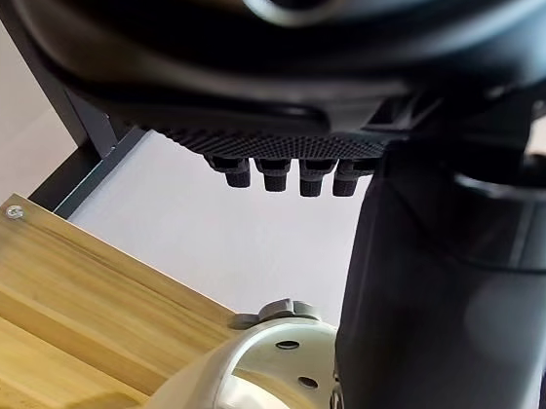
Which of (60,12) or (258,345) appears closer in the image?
(60,12)

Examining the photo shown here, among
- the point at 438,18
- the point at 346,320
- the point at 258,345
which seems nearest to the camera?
the point at 438,18

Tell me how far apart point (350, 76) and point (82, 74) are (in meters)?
0.043

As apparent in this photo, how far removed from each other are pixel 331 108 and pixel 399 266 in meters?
0.031

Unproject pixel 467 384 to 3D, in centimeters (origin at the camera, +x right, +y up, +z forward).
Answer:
(3.5, -3.3, 4.9)

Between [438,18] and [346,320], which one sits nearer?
[438,18]

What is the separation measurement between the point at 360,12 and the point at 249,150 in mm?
45

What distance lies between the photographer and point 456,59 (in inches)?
1.64

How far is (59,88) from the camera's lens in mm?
199

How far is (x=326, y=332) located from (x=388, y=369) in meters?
0.080

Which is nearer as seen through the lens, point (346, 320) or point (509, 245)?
point (509, 245)

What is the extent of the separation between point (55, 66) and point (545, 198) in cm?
7.9

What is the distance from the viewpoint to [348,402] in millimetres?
64

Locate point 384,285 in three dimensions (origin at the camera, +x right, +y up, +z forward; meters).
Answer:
(0.022, -0.016, 0.054)

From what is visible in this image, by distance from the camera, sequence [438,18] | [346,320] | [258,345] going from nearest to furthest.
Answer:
1. [438,18]
2. [346,320]
3. [258,345]

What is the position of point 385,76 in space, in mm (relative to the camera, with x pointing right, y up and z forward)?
(17, 20, 45)

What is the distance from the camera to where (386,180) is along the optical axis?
54 millimetres

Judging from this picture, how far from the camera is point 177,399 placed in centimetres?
11.9

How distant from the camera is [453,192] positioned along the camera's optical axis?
46mm

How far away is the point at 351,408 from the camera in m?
0.062

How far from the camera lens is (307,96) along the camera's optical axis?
4.9cm

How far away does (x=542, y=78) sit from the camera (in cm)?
4.3
